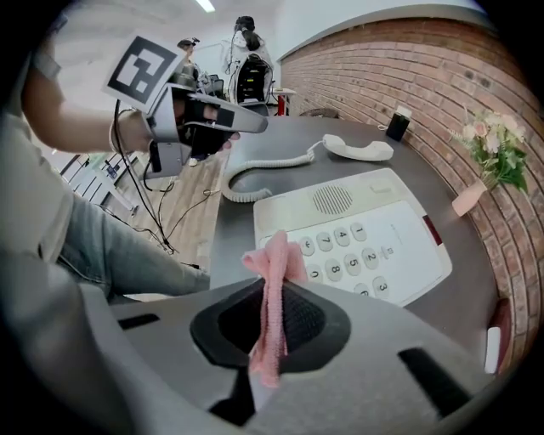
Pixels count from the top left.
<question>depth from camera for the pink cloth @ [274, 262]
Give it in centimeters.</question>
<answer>10.5</answer>
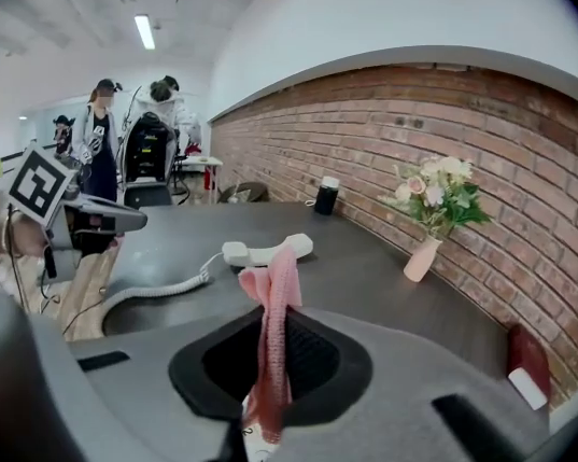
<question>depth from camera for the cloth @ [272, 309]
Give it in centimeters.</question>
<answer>9.9</answer>
